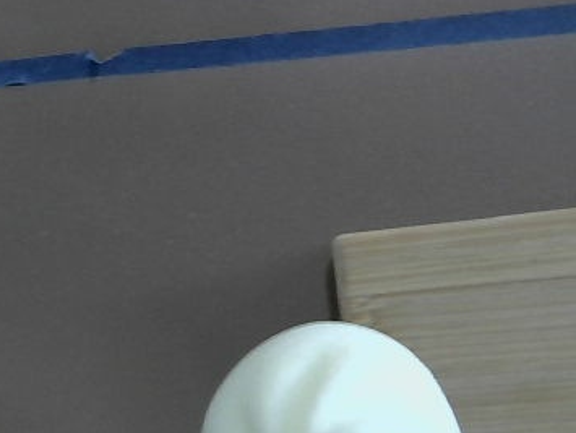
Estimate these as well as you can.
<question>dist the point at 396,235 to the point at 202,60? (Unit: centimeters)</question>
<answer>around 9.3 cm</answer>
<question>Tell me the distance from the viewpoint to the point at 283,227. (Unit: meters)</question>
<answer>around 0.253 m</answer>
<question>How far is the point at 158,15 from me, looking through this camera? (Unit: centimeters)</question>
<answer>around 26.5 cm</answer>
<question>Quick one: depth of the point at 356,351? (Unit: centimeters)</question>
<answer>around 19.0 cm</answer>
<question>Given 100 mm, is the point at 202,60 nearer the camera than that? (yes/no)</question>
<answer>no</answer>
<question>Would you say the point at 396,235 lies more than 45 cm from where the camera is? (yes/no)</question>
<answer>no</answer>
